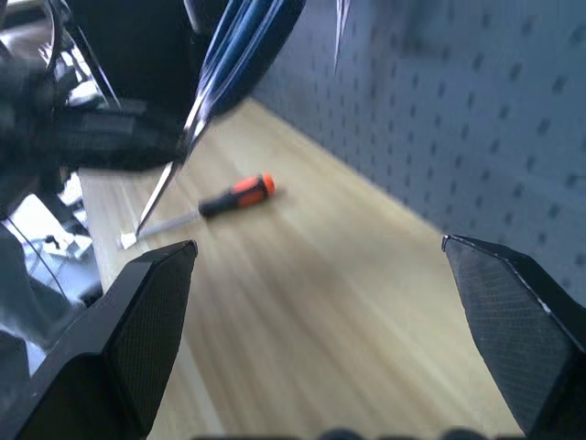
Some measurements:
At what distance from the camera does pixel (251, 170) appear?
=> approx. 45 centimetres
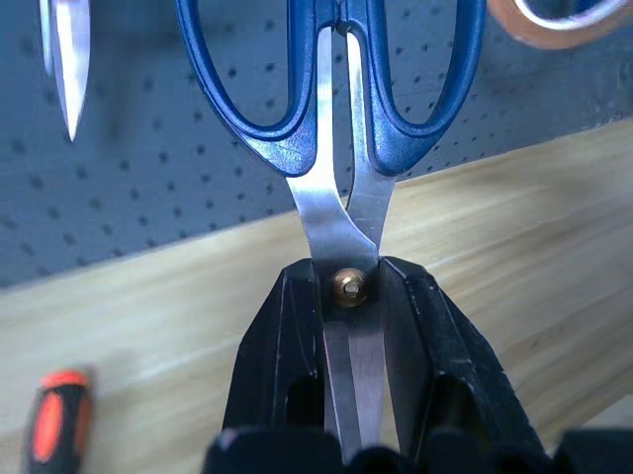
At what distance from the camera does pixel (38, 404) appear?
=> approx. 22 centimetres
